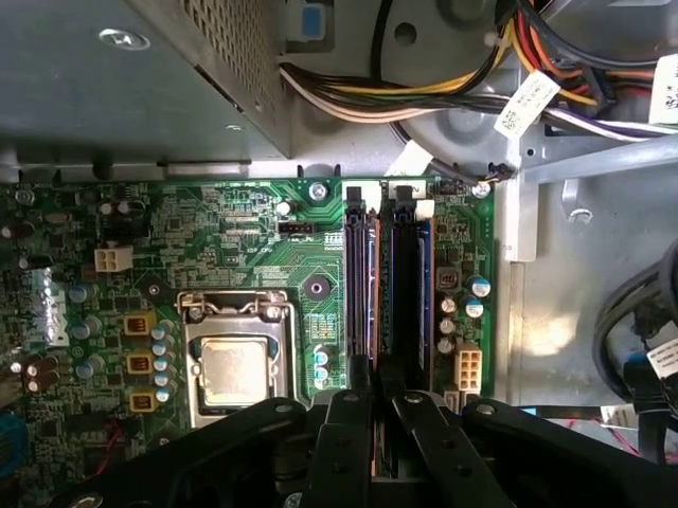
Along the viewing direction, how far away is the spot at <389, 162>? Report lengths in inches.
7.6 inches.
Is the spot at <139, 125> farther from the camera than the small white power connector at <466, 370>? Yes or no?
No.
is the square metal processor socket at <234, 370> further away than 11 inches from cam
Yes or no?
No.
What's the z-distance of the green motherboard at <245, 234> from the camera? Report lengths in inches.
7.4 inches.
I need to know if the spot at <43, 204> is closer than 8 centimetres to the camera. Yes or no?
No.
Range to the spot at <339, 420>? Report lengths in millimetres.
106 millimetres.
